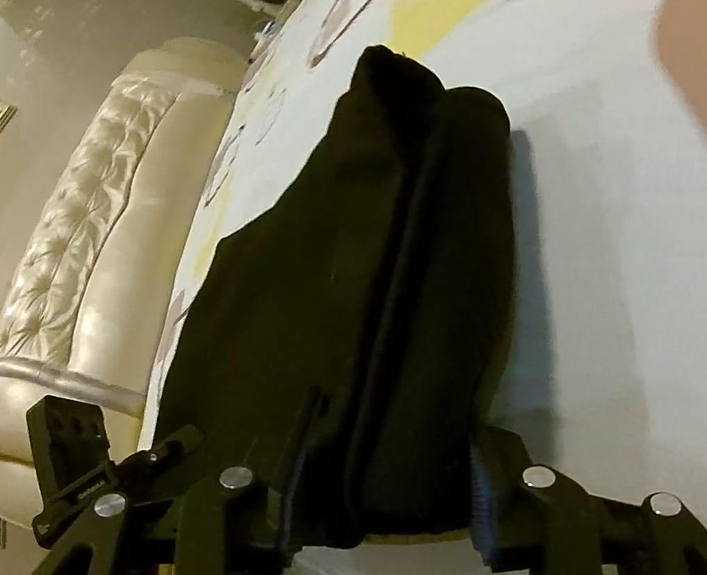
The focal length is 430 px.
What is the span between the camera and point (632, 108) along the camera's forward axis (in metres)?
0.119

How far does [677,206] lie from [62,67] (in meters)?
2.449

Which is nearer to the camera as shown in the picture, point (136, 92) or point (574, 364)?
point (574, 364)

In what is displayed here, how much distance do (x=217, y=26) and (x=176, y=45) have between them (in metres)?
0.630

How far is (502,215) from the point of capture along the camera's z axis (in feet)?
0.451

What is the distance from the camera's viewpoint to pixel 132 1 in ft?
6.397

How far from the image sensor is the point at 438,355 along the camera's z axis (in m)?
0.115

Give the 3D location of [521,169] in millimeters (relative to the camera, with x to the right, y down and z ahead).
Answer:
(69, -49, 162)

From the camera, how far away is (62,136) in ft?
4.940

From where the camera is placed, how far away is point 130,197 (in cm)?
131.0

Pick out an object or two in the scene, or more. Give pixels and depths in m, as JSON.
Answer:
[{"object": "cream tufted headboard", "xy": [90, 229], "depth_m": 1.228}]

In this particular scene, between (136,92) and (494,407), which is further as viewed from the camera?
(136,92)

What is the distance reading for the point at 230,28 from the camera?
86.61 inches

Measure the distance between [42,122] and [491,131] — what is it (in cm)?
210.3

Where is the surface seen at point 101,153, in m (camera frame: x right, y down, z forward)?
(-0.964, -0.503, 1.369)

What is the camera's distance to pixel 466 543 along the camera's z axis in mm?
128

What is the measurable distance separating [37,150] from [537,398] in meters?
2.044

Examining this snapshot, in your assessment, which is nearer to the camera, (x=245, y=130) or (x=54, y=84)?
(x=245, y=130)
